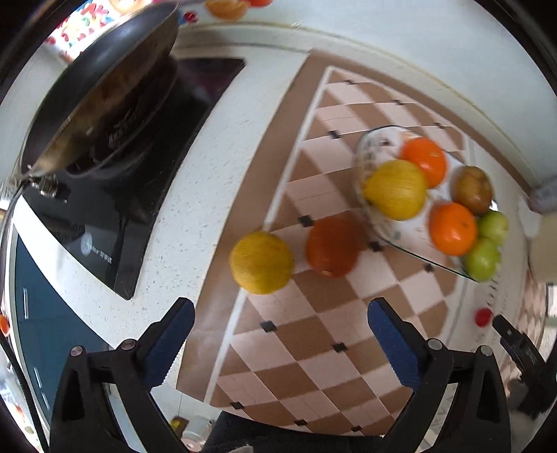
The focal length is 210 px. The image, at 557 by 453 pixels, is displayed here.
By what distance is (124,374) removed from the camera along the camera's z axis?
0.04 m

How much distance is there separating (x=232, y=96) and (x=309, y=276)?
27.3 centimetres

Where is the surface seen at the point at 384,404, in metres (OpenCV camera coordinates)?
(0.144, 0.233, 0.201)

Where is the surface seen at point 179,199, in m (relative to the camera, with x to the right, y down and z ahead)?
(-0.125, -0.046, 0.241)

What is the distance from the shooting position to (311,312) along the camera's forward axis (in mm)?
222

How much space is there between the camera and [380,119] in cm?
25.2

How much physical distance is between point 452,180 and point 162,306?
1.409 ft

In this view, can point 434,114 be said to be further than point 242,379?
Yes

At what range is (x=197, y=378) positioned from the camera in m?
0.21

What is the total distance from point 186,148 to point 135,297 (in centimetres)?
20.9

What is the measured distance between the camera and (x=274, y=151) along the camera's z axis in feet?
0.81

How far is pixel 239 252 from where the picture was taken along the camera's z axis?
0.18 m

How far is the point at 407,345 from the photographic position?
0.06 meters

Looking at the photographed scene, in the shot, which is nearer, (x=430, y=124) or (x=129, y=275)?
(x=129, y=275)

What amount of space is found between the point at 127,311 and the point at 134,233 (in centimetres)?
10.8

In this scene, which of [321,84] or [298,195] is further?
[321,84]

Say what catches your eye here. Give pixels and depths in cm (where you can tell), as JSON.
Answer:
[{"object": "dark red-orange fruit", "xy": [332, 246], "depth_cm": 18.2}, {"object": "black pan", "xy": [97, 87]}, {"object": "glass fruit plate", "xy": [400, 237]}, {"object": "cooktop", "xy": [104, 227], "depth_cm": 23.5}, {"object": "loose yellow fruit", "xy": [262, 262], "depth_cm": 18.0}]

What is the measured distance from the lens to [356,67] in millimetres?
266
